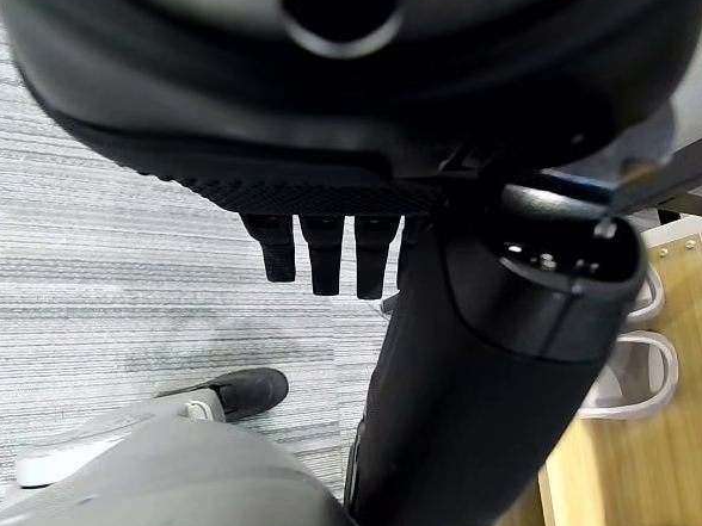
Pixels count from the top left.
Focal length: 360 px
The spot at x=51, y=508 and the spot at x=247, y=323: how much farther off is the second one? Tell me briefly.
Around 48.0 centimetres deeper.
How far is the spot at x=390, y=195 from me, looking through this camera? Tell me briefly.
About 7.2 centimetres from the camera.
Not the pixel distance, the real one: how far is the spot at x=174, y=304 from the spot at x=133, y=97? Tell me briefly.
Close to 53.6 centimetres.
Which sits closer to the camera, the spot at x=133, y=97 or the spot at x=168, y=218, in this frame? Tell me briefly.
That's the spot at x=133, y=97.
What distance is the spot at x=258, y=394 from the camera at? Tell me briefly.
Roughly 49.6 centimetres from the viewpoint.
How much distance separates the camera from the spot at x=174, y=304? Tell me briefly.
I'd say 53.2 centimetres.
The spot at x=258, y=394 and the spot at x=390, y=195: distance? Tell me briefly.
That's roughly 48.7 centimetres.
